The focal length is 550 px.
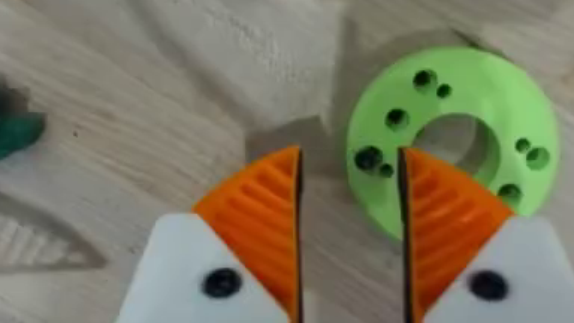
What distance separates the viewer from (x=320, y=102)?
0.784 ft

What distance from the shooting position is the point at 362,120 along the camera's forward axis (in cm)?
22.0

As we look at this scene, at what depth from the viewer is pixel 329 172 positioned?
0.815 feet

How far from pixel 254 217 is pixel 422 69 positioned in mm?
93

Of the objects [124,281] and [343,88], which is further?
[124,281]

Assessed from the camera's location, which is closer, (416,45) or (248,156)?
(416,45)

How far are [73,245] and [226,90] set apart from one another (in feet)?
0.344

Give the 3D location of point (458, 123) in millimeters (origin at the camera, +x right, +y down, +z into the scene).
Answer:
(75, -17, 234)

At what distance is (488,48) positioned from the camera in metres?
0.226

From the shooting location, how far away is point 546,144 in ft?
0.707

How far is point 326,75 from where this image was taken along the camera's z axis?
0.772 feet

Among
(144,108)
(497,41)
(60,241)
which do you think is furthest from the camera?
(60,241)

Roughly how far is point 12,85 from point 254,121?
10.5 centimetres

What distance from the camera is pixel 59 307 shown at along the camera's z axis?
0.917 feet

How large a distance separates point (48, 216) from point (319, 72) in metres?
0.141

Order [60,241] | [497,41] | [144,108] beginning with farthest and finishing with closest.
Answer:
[60,241]
[144,108]
[497,41]

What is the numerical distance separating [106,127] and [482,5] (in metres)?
0.171

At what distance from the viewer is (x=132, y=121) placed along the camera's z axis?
0.815 ft

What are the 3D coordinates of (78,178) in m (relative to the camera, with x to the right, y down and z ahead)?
(-0.093, 0.007, 0.259)

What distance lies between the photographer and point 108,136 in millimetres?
251

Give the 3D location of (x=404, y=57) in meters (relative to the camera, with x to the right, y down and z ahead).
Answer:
(0.050, -0.045, 0.228)

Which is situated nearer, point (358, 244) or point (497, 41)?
point (497, 41)

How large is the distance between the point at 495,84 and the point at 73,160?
186mm
